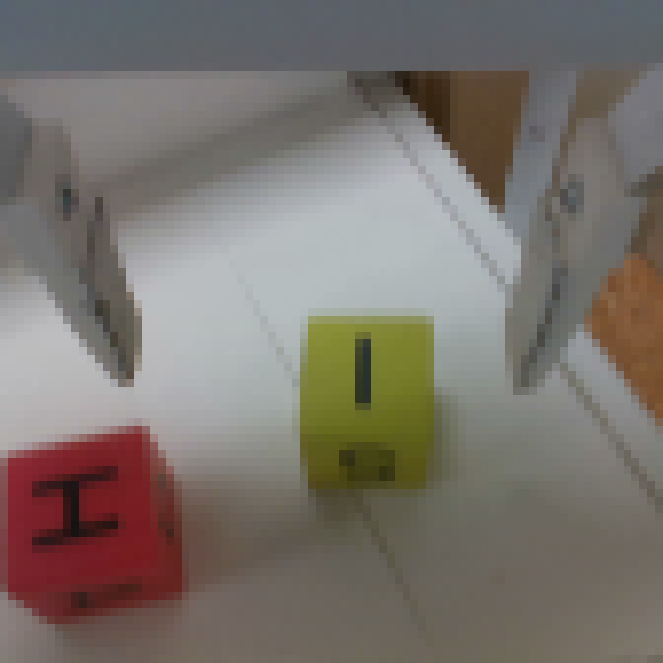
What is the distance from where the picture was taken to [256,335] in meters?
0.26

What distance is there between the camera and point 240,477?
23.3 cm

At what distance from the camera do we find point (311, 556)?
22.2 centimetres

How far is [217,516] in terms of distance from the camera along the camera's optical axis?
228 mm

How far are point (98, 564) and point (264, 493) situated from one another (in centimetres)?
5.4

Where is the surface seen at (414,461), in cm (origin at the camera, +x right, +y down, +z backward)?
(1.9, 3.3, -21.1)

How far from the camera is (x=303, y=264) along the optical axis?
0.877 ft

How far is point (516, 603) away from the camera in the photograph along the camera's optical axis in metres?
0.21

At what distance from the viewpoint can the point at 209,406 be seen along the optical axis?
0.24 meters

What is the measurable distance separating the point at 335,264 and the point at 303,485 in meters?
0.07

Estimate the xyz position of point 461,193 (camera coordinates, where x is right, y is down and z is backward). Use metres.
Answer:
(0.041, -0.047, -0.278)

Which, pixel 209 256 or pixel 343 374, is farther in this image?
pixel 209 256

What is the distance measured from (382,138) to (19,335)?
5.42 inches

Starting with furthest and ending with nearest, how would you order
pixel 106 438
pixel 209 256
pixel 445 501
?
1. pixel 209 256
2. pixel 445 501
3. pixel 106 438

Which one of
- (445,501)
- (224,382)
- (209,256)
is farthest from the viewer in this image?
(209,256)

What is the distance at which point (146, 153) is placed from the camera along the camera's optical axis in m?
0.28

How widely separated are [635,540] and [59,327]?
0.18m

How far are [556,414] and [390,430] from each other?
62mm

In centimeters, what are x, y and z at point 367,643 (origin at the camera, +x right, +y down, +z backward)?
(0.7, 7.8, -21.1)

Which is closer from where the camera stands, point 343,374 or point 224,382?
point 343,374

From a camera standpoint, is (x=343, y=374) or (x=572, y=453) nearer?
(x=343, y=374)

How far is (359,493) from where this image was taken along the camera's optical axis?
229 millimetres

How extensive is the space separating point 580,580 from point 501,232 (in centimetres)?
11.1
